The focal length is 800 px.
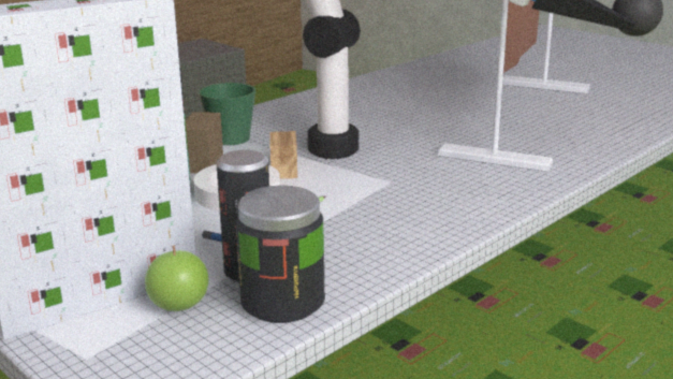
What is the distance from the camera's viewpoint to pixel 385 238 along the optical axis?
3.078 feet

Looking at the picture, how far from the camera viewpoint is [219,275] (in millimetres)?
864

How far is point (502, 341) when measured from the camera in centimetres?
225.7

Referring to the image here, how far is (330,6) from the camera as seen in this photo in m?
1.100

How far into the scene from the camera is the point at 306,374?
213.4 cm

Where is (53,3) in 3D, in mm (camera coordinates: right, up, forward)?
(-251, 165, 709)

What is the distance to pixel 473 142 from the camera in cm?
123.0

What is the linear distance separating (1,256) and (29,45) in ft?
0.633

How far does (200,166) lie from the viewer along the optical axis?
1.120m

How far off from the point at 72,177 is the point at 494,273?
6.676 feet

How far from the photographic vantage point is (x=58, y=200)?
741 mm

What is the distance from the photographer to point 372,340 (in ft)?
7.447

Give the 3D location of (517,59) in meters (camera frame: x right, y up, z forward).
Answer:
(0.285, 0.204, 1.252)

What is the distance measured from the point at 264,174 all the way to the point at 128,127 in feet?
0.462

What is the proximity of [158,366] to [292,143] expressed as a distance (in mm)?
446

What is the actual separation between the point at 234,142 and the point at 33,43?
0.555 m

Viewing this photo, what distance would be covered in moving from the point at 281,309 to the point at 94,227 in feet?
0.642

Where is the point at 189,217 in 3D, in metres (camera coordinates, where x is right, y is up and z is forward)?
(-0.151, -0.029, 0.827)
